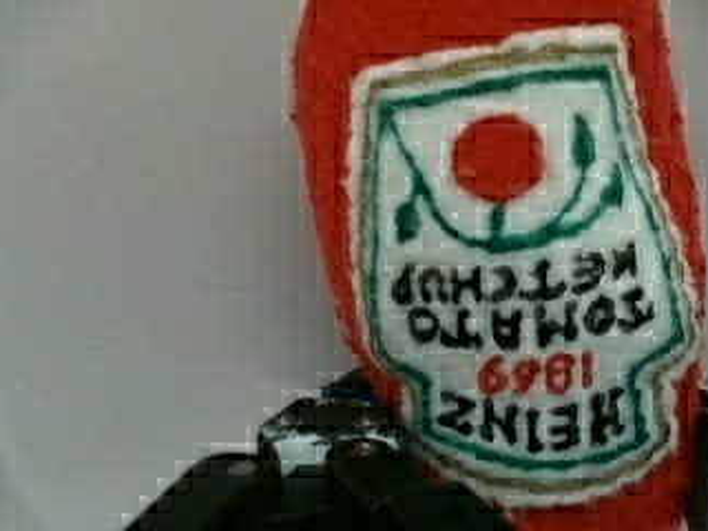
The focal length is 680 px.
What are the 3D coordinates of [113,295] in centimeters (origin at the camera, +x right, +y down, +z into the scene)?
(-6.0, 0.7, 17.3)

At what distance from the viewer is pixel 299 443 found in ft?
0.392

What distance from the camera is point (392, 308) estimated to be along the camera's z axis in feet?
0.413

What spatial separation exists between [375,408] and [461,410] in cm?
1.6

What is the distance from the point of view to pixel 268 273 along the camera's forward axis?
0.567ft

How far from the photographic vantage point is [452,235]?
0.404 ft

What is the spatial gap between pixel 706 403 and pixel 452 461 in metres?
0.051

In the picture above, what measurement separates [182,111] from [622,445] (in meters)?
0.126

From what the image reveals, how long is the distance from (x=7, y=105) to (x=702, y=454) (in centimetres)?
17.3

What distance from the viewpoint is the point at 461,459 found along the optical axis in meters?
0.123

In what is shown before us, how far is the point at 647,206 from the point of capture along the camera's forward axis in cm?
12.0

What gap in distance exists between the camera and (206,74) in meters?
0.172

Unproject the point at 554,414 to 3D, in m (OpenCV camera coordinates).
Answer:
(0.037, 0.027, 0.124)

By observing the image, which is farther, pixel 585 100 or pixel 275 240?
pixel 275 240

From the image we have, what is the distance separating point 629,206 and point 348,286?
0.172 ft

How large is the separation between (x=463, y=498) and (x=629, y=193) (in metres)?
0.064

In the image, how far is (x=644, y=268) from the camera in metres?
0.121

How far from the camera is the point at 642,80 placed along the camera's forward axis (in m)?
0.119

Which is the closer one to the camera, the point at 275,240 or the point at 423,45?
the point at 423,45

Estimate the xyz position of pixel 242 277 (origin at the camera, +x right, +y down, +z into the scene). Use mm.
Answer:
(-28, 3, 173)
